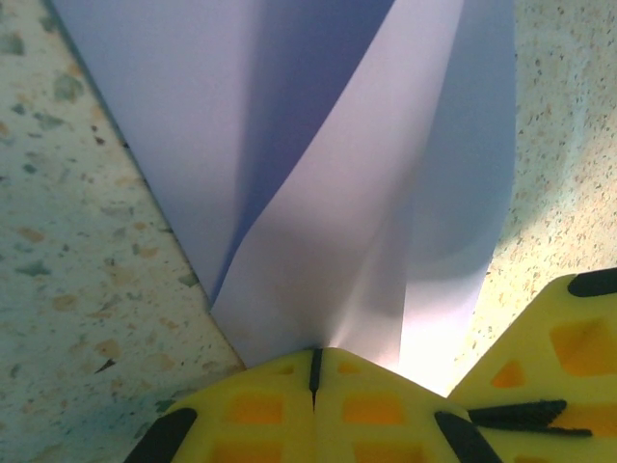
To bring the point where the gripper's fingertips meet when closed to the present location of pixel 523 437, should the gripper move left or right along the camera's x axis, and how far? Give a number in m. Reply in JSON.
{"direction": "right", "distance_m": 0.034}

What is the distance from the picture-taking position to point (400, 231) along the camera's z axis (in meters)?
0.095

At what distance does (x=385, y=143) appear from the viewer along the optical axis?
8.3 cm

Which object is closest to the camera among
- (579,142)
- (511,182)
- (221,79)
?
(221,79)

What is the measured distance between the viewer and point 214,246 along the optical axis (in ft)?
0.224

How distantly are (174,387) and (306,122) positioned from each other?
0.187 feet

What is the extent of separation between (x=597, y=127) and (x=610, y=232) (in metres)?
0.078

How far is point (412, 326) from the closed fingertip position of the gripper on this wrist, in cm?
3.5

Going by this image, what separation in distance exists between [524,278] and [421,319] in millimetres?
67

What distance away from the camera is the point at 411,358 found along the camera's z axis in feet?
0.382

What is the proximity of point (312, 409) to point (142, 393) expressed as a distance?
1.26 inches

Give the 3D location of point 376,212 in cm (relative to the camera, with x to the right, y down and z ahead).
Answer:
(1.6, -0.4, 8.8)

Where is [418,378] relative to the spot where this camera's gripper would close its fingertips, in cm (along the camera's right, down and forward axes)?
(3.5, 1.5, 3.0)

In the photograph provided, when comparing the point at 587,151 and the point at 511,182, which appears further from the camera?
the point at 587,151

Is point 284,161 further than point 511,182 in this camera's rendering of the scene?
No

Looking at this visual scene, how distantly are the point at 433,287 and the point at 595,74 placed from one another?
103 millimetres

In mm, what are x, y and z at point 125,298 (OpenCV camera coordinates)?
(-30, 11, 62)

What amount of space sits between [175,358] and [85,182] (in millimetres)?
36

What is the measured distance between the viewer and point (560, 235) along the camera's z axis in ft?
0.526

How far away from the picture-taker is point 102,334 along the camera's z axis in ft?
0.203

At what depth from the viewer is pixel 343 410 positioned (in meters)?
0.063

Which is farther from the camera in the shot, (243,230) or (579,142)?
(579,142)

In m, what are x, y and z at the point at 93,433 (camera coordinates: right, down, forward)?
(-0.038, 0.036, 0.066)

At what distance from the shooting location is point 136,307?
0.064 metres

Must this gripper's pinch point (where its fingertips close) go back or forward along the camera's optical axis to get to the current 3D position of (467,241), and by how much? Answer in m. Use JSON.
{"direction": "forward", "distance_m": 0.022}

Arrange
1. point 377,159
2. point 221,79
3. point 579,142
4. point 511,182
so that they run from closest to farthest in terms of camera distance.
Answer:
point 221,79 → point 377,159 → point 511,182 → point 579,142

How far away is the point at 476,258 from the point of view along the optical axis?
0.122 m
